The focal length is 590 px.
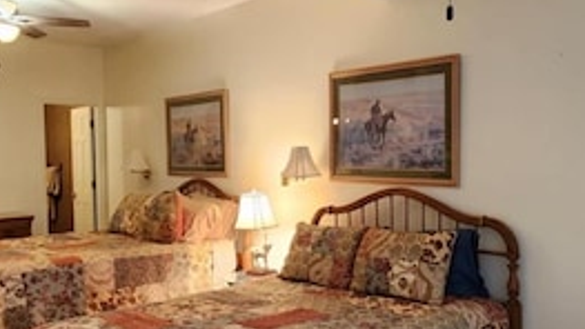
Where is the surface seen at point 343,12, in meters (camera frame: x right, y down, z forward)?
(0.35, -1.02, 3.93)

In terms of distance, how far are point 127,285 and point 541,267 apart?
269 cm

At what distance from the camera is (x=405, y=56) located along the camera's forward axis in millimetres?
3590

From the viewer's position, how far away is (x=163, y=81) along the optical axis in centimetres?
577

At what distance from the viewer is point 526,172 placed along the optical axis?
10.1 feet

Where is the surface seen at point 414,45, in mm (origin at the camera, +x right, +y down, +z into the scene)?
(749, -721, 3544)

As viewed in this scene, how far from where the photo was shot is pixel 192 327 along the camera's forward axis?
258cm

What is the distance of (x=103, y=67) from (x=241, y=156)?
2819 millimetres

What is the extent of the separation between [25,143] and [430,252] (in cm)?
482

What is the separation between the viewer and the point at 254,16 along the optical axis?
15.2 feet

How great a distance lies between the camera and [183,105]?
541 centimetres

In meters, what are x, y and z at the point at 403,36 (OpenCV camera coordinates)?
(0.69, -0.79, 3.60)

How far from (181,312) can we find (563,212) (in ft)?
6.50

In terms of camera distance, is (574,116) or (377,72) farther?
(377,72)

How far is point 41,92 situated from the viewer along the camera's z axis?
20.9 ft

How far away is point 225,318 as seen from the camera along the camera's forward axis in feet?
8.97

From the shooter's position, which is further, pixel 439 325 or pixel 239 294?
pixel 239 294

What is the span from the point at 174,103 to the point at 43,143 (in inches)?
73.3

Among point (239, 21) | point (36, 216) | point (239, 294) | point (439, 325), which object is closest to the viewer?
point (439, 325)

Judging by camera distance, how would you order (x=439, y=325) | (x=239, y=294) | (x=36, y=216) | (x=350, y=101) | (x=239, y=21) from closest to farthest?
1. (x=439, y=325)
2. (x=239, y=294)
3. (x=350, y=101)
4. (x=239, y=21)
5. (x=36, y=216)

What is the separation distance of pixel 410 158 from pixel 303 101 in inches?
40.7

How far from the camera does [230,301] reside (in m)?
3.07

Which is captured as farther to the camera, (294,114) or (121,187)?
(121,187)
